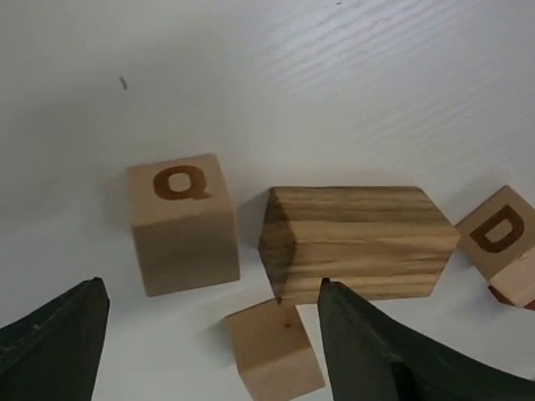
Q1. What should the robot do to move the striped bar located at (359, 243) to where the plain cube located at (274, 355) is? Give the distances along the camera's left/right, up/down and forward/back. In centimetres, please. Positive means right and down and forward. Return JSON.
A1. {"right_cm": -2.5, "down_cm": 4.4, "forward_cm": 3.3}

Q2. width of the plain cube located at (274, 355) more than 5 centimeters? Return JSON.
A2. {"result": false}

